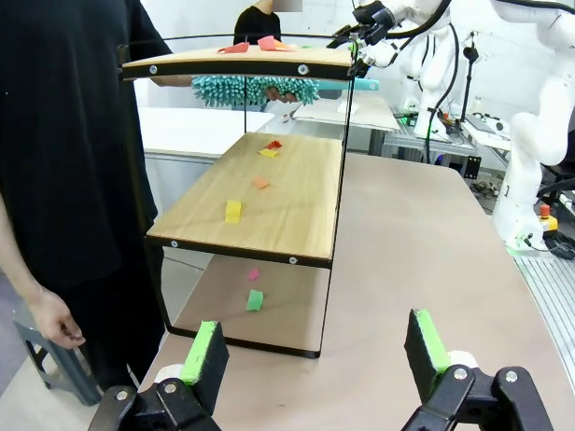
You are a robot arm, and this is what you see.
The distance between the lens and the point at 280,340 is 42.8 centimeters.
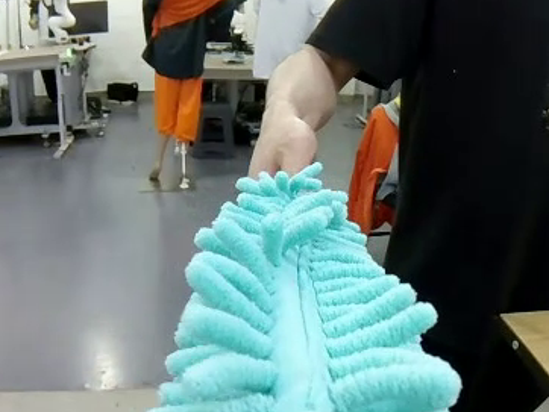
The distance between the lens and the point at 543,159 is 60.2 centimeters.
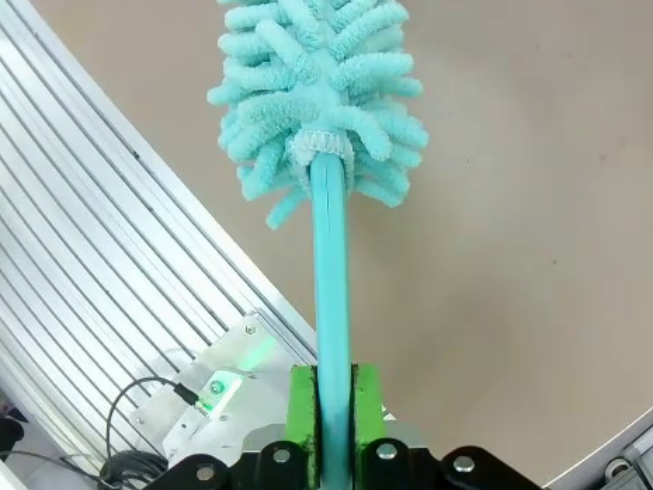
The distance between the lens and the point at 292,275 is 39.5 centimeters.
